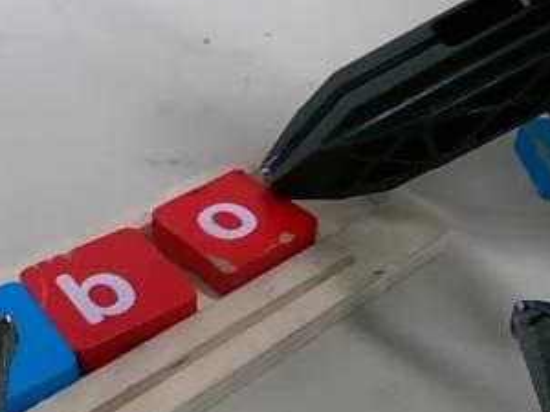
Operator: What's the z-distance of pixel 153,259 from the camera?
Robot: 16.5 centimetres
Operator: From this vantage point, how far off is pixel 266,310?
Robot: 16.2 centimetres
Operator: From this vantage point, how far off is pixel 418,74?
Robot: 16.6 centimetres
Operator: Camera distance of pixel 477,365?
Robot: 15.7 centimetres
